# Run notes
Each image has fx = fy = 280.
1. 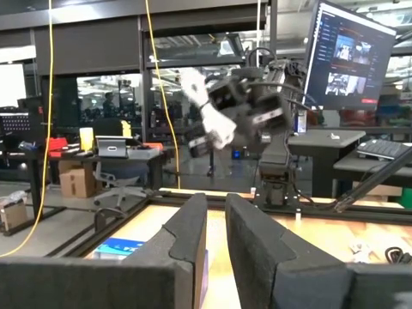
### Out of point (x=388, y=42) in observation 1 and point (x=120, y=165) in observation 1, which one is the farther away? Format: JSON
{"estimate": "point (x=120, y=165) in observation 1"}

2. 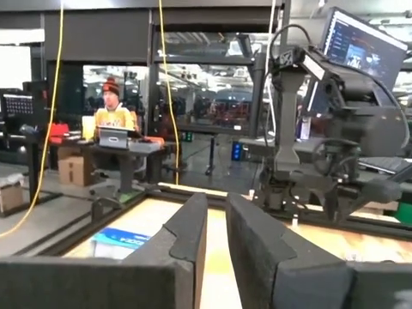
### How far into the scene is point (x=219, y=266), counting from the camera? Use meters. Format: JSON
{"estimate_m": 0.5}

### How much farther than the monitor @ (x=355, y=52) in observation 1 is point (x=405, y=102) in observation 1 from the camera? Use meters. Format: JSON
{"estimate_m": 2.0}

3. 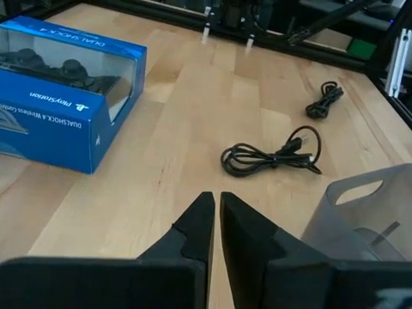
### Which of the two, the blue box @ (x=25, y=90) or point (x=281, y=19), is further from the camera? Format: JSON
{"estimate": "point (x=281, y=19)"}

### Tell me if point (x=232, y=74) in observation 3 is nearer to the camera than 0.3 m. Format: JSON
{"estimate": false}

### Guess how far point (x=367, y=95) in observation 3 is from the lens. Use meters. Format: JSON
{"estimate_m": 0.6}

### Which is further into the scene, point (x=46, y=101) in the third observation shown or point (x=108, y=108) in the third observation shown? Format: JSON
{"estimate": "point (x=108, y=108) in the third observation shown"}

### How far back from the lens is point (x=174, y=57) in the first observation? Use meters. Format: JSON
{"estimate_m": 3.3}

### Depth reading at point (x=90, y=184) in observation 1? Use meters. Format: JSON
{"estimate_m": 3.4}

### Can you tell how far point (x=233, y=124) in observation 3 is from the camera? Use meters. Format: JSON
{"estimate_m": 0.4}

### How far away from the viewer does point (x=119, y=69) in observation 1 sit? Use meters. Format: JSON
{"estimate_m": 3.1}

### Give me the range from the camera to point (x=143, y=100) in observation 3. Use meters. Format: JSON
{"estimate_m": 0.4}

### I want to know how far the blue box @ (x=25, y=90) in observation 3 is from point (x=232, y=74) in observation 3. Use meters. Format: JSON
{"estimate_m": 0.4}

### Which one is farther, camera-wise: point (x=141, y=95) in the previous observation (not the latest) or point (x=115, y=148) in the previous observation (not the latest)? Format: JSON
{"estimate": "point (x=141, y=95) in the previous observation (not the latest)"}

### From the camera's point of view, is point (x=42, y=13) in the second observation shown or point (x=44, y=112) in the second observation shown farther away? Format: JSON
{"estimate": "point (x=42, y=13) in the second observation shown"}

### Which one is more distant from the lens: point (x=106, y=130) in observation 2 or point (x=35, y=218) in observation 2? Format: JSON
{"estimate": "point (x=35, y=218) in observation 2"}

